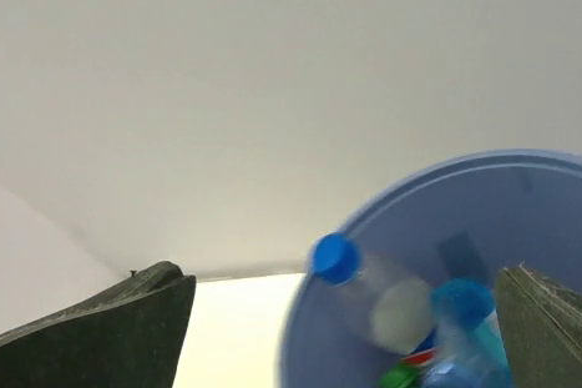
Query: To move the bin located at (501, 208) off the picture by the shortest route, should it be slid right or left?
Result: Right
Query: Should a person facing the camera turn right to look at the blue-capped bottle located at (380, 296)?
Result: No
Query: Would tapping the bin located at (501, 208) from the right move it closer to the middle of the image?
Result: Yes
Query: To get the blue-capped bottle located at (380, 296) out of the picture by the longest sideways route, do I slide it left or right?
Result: Left
